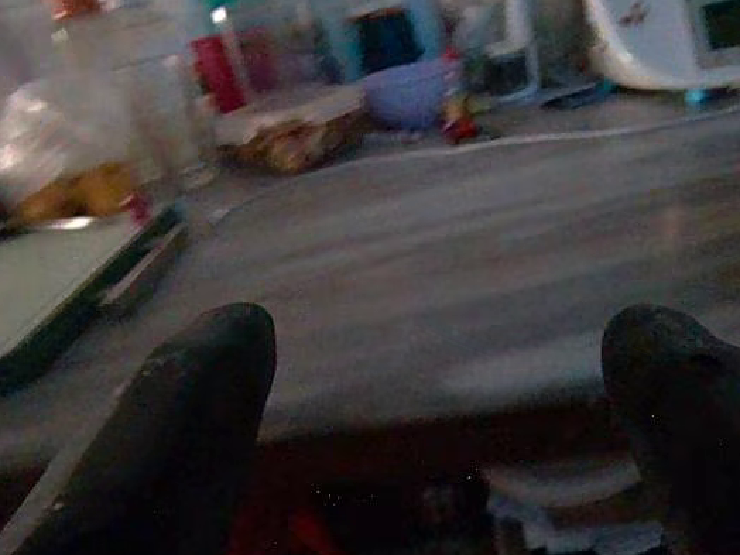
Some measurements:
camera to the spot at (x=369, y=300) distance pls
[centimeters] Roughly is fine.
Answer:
33 centimeters
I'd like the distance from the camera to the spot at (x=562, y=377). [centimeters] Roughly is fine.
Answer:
24 centimeters
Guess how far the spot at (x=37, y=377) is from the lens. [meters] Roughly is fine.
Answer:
0.34 meters
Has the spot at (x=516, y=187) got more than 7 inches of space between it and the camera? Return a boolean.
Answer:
true
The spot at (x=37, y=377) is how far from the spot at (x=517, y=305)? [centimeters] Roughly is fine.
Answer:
28 centimeters
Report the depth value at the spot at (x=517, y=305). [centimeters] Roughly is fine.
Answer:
29 centimeters
